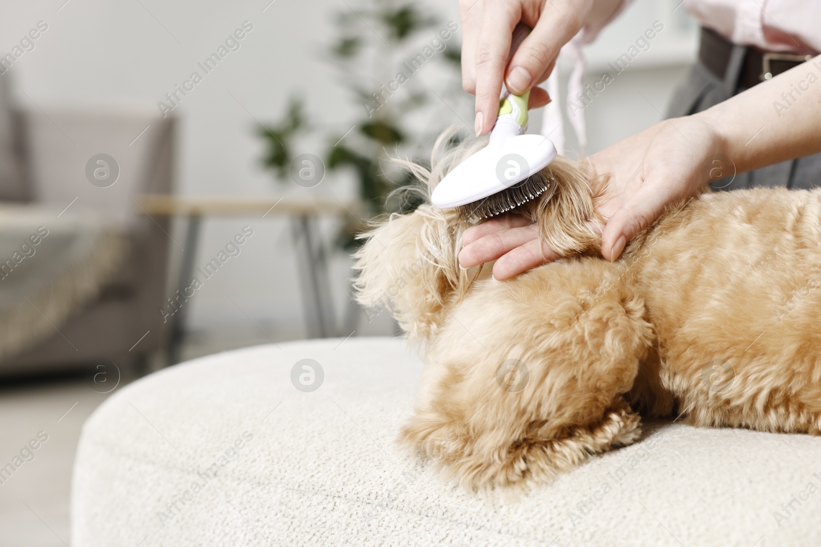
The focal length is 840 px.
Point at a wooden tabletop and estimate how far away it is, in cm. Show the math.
Pixel: (245, 206)
Opposite edges: (138, 204), (361, 207)
Size in the image = √((361 - 138)² + (207 - 204)²) = 223 px
Actual size ≈ 54.2 cm
Distance from the camera = focal length · actual size / size in the image = 840 · 54.2 / 223 = 204.2 cm
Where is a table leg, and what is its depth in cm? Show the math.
Pixel: (182, 286)
Opposite edges: (172, 363), (195, 214)
Size in the image = √((195 - 172)² + (363 - 214)²) = 151 px
Actual size ≈ 39.8 cm
Distance from the camera = focal length · actual size / size in the image = 840 · 39.8 / 151 = 221.4 cm
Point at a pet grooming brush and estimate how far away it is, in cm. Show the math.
Pixel: (500, 164)
Opposite edges: (469, 220), (528, 29)
Size in the image = √((528 - 469)² + (220 - 29)²) = 200 px
Actual size ≈ 14.4 cm
Distance from the camera = focal length · actual size / size in the image = 840 · 14.4 / 200 = 60.5 cm
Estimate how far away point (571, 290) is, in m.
0.57
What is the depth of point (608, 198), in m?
0.64
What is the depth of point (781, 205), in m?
0.59
